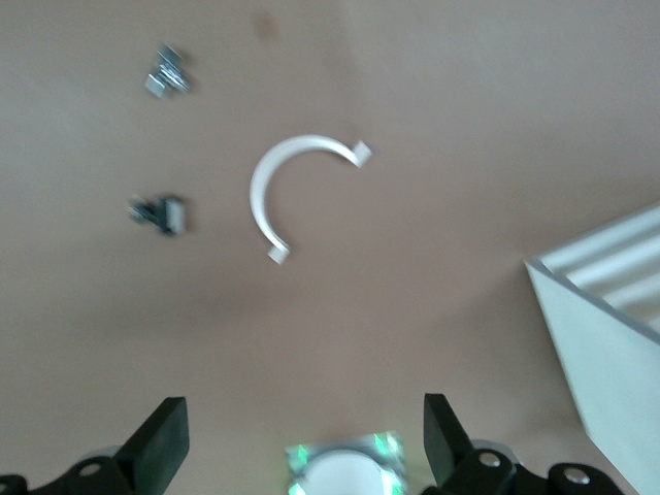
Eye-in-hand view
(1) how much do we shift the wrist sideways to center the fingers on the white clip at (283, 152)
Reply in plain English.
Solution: My estimate is 0.06 m to the left.
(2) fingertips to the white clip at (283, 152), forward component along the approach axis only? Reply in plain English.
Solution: 0.37 m.
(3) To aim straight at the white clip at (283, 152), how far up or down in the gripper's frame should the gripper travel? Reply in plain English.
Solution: I'd say 0.16 m up.
